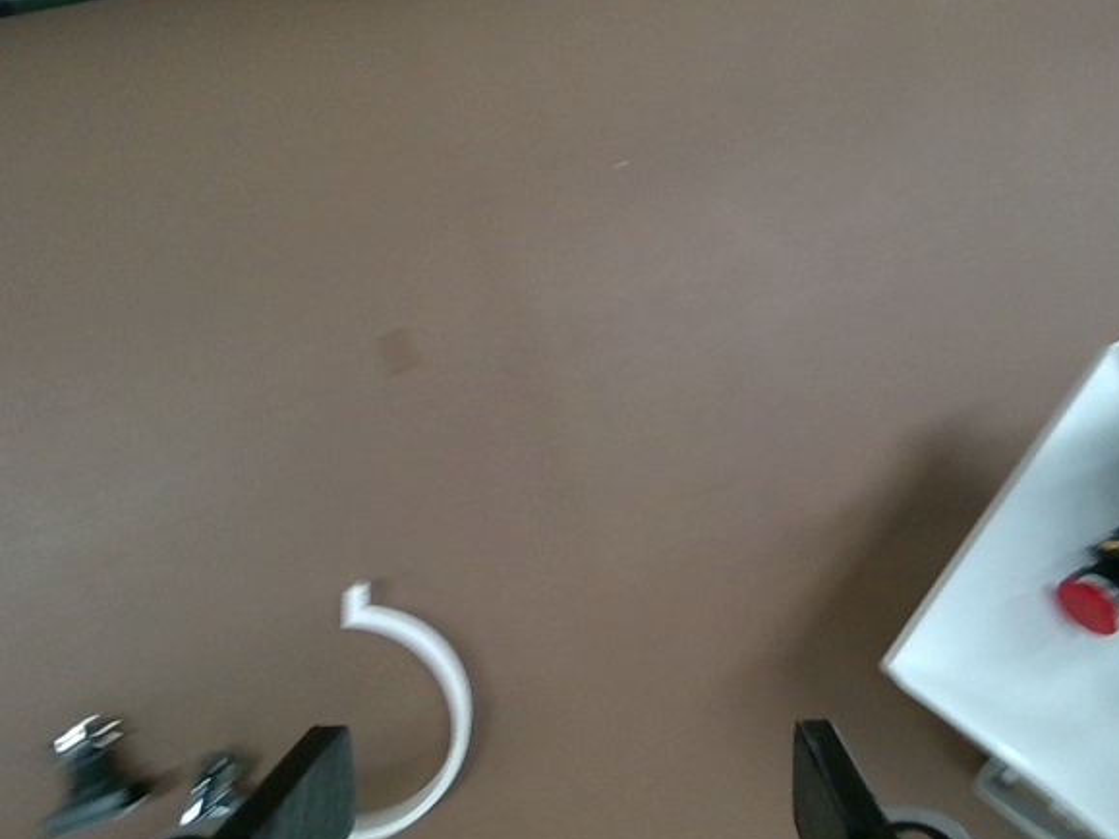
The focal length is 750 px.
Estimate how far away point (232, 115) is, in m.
0.513
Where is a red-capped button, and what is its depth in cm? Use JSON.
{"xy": [1089, 598], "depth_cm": 47.0}
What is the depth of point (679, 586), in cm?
56.6
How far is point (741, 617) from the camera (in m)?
0.573
